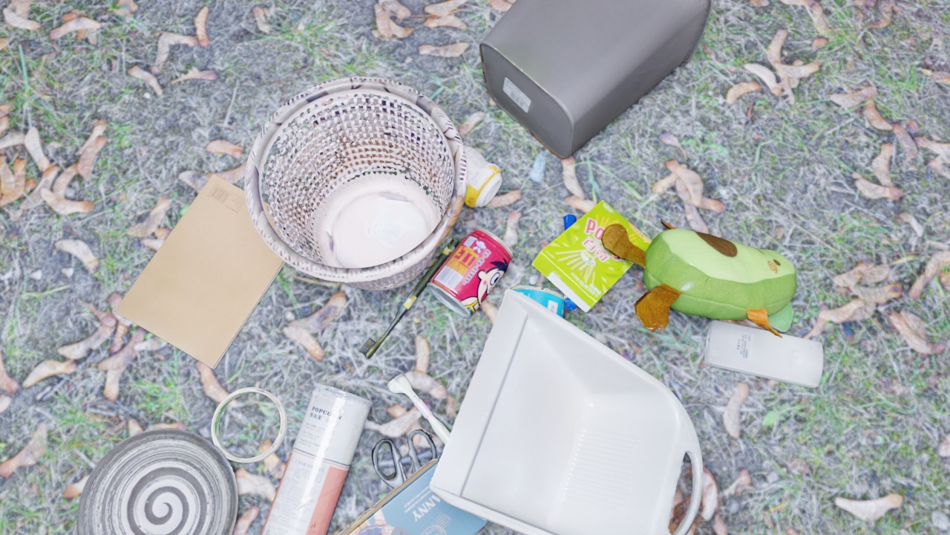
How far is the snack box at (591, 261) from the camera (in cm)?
81.0
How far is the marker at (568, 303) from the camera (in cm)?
82.0
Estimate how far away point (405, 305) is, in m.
0.83
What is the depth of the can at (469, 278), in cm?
82.0
